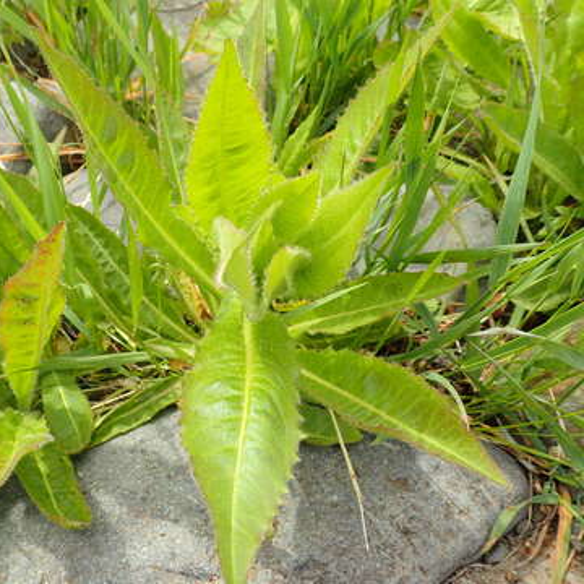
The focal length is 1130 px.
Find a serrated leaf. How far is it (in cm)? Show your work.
Location: (132, 167)
Edge pixels: (44, 44), (213, 291)
Apparent size = √((213 - 44)² + (291 - 44)²) = 299 px
Real size ≈ 16.5 cm
Distance = focal length · real size / apparent size = 1130 · 16.5 / 299 = 62.4 cm
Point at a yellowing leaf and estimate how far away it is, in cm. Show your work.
Location: (391, 406)
Edge pixels: (299, 356), (505, 480)
Apparent size = √((505 - 299)² + (480 - 356)²) = 240 px
Real size ≈ 12.6 cm
Distance = focal length · real size / apparent size = 1130 · 12.6 / 240 = 59.3 cm
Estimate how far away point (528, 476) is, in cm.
66.6
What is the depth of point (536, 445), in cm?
66.8
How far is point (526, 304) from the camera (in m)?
0.700
